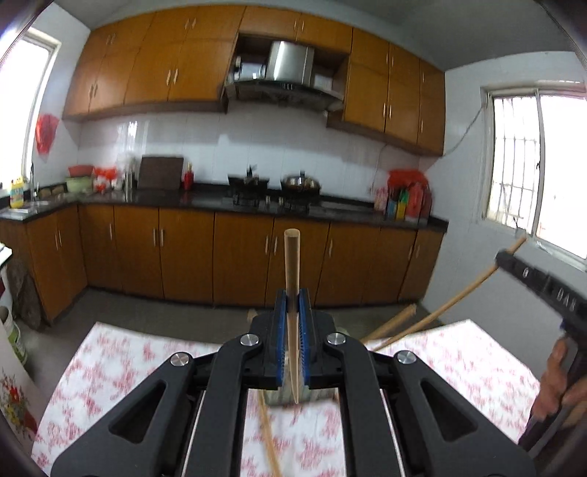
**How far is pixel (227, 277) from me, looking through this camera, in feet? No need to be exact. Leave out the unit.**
5

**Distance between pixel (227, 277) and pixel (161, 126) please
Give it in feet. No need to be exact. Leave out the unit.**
5

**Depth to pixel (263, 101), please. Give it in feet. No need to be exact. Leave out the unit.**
5

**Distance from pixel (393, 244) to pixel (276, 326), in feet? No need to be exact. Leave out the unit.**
6

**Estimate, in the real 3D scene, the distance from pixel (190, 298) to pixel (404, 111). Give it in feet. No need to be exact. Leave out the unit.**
7

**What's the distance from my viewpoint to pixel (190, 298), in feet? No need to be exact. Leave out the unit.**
5

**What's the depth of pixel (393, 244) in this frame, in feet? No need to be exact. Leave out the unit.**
5

